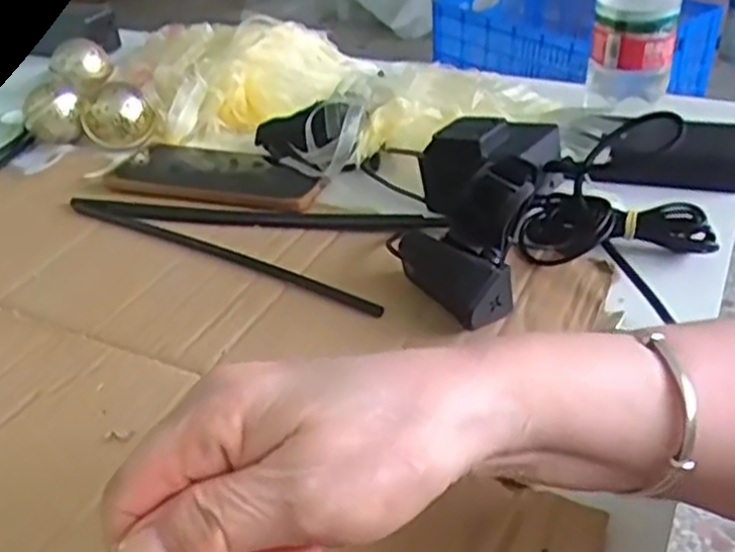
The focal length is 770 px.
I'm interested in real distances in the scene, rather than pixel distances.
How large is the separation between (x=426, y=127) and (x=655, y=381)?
39.0 centimetres

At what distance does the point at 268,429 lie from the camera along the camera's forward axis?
0.681 feet

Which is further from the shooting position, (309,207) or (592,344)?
(309,207)

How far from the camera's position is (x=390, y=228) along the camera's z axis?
0.524m

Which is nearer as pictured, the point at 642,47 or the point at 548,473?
the point at 548,473

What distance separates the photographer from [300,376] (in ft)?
0.709

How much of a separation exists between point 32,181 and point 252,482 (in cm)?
51.2

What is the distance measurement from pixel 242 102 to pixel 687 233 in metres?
0.402

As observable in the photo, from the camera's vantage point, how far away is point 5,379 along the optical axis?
0.446 metres

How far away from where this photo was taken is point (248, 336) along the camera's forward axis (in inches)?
18.17

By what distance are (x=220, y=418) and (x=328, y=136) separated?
17.13 inches

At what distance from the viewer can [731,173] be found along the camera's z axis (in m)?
0.558

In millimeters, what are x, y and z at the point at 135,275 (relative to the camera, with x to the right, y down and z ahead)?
(-155, 0, 515)

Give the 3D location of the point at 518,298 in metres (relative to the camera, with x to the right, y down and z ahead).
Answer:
(0.090, 0.014, 0.459)

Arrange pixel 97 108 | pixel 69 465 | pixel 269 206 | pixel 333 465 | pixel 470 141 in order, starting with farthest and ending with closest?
pixel 97 108
pixel 269 206
pixel 470 141
pixel 69 465
pixel 333 465

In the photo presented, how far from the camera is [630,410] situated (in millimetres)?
253

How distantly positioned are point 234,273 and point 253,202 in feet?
0.307

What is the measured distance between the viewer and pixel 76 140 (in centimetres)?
70.0

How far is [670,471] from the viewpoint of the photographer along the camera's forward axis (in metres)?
0.257

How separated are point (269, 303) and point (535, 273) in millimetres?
167

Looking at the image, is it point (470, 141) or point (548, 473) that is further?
point (470, 141)

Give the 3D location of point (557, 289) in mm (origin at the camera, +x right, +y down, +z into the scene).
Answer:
(114, 8, 463)

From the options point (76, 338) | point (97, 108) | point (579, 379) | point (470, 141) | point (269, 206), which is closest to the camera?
point (579, 379)
